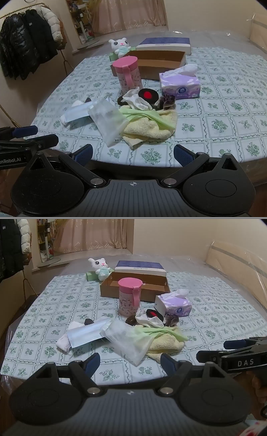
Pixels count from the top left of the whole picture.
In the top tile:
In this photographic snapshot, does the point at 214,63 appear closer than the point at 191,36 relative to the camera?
Yes

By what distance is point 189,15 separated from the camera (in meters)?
1.012

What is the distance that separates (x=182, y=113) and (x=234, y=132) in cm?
18.0

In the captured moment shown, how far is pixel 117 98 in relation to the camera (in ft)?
1.642

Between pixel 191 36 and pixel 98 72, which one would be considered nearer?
pixel 98 72

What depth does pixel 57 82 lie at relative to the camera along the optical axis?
1530mm

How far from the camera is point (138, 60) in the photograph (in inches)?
27.89

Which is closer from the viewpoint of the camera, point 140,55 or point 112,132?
point 112,132

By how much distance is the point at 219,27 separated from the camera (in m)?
0.985

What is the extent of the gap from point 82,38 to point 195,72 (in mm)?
2113

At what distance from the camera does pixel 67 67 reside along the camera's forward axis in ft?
5.431

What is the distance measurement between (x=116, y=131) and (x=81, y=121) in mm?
184

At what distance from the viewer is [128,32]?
1.668 meters

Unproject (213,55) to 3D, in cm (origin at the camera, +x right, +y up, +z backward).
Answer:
(49.9, 37.1, -59.7)

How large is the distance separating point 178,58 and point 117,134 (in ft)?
1.717

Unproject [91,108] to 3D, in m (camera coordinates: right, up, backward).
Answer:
(-0.139, 0.024, -0.402)

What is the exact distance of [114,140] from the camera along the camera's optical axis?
0.362 metres

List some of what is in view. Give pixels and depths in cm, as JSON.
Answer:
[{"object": "scrunchie", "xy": [167, 101], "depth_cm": 36.5}]
